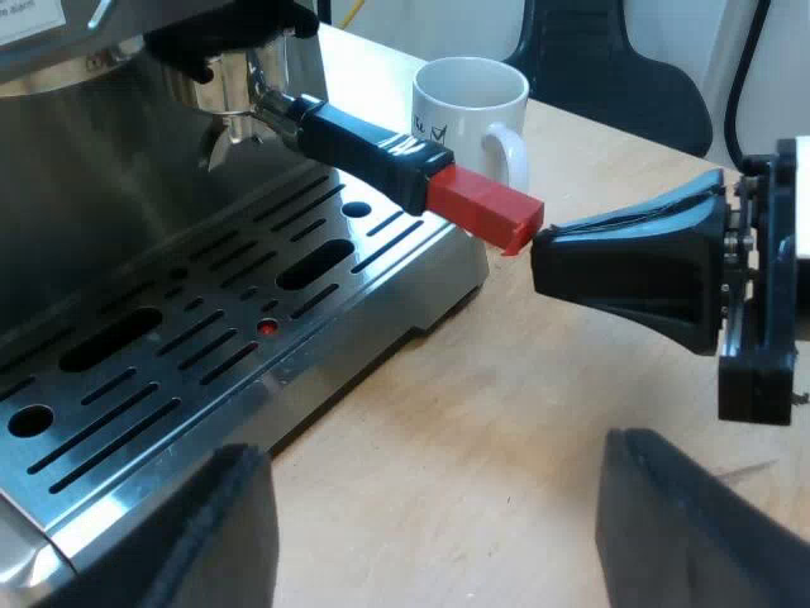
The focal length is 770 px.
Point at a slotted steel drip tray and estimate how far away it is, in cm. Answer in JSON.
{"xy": [223, 341], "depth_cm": 39.3}
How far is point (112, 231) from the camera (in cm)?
40.9
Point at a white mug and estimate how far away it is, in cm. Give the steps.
Position in the image: (479, 114)
Endpoints: (411, 124), (522, 124)
Span in pixels = 522 - 411 = 111 px
Actual span ≈ 7.6 cm
Depth = focal length × actual span / span in pixels = 770 × 7.6 / 111 = 52.7 cm
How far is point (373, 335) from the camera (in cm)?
42.2
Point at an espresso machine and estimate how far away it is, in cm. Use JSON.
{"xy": [206, 281], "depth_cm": 42.2}
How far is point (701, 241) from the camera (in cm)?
25.3
